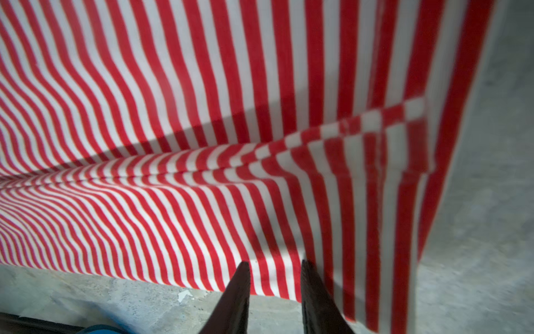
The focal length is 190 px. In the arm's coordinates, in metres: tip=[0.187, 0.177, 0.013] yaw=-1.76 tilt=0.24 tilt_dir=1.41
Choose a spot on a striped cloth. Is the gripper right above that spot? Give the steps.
Striped cloth: pixel (215, 134)
Where the gripper would land: (274, 256)
Gap right in the image ≈ -0.028 m
Gap up in the image ≈ 0.061 m
Image right, in the arm's axes = (cos(yaw), sin(yaw)) = (cos(-1.76), sin(-1.76)) = (-0.188, -0.982)
Image up, in the arm's axes = (-sin(yaw), cos(yaw)) = (0.982, -0.188)
Move = gap right × image right + gap up × image up = -0.028 × (-0.188, -0.982) + 0.061 × (0.982, -0.188) = (0.065, 0.016) m
Target = tip + move = (0.187, 0.177) + (0.065, 0.016) = (0.252, 0.193) m
Length of the move = √(0.065² + 0.016²) = 0.067 m
Lined up (within 0.02 m)? 0.067 ≥ 0.02, so no
